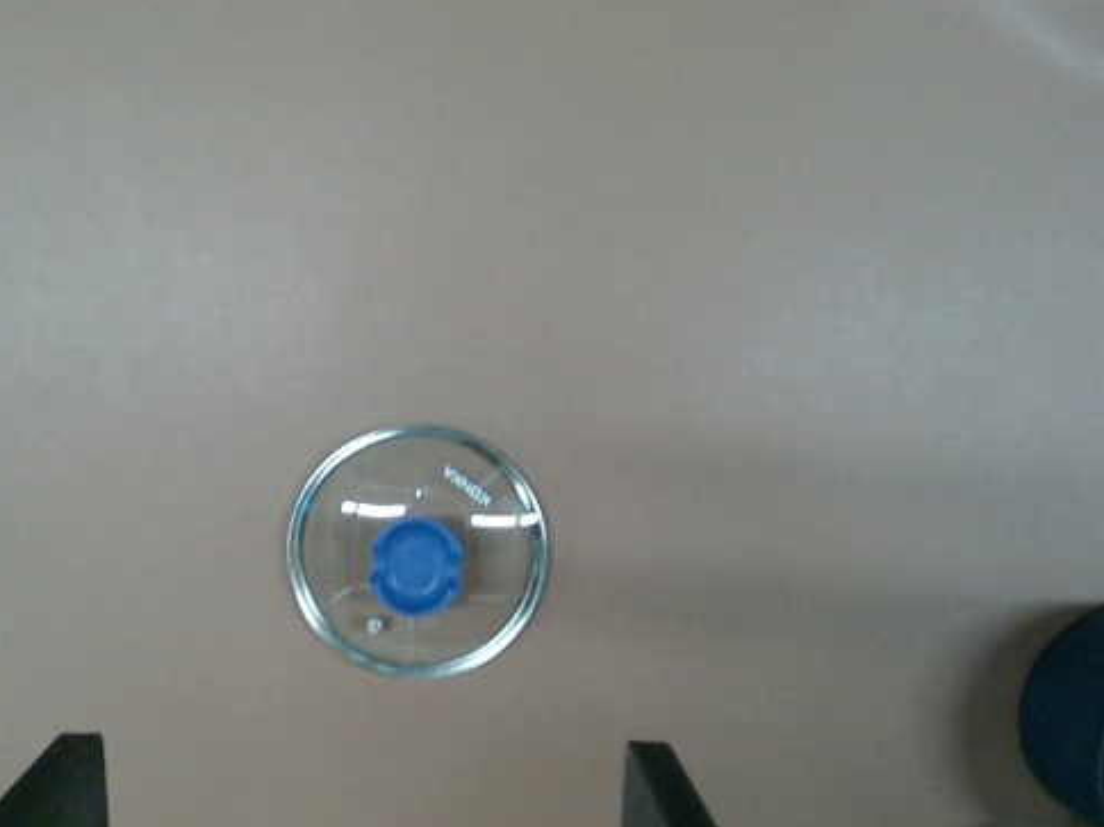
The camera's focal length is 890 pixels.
Input: Ignore everything else; how wide is the blue knob at (417,572) (centimetres)?
Output: Probably around 5.5 centimeters.
Input: How far away from the viewer does the blue knob at (417,572) sit (centimetres)?
Output: About 53.8 centimeters from the camera.
